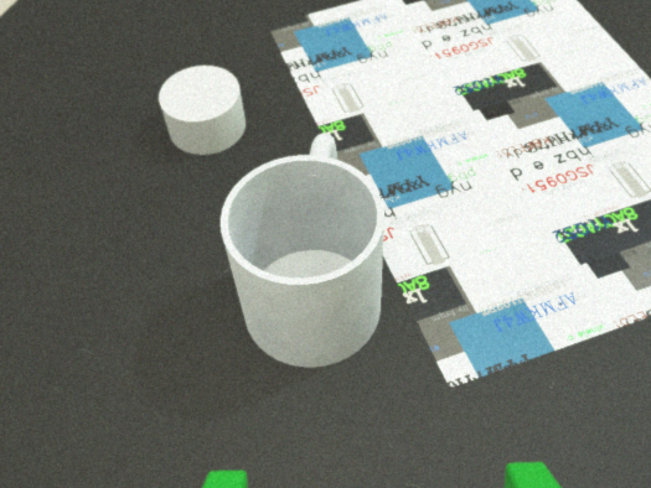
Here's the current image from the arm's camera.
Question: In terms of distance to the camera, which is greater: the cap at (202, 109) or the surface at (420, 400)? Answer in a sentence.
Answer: I think the cap at (202, 109).

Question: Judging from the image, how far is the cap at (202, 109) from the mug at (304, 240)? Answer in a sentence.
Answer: The distance is about 10.6 centimetres.

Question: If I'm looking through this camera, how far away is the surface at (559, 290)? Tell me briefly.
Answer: Maybe 37.1 centimetres.

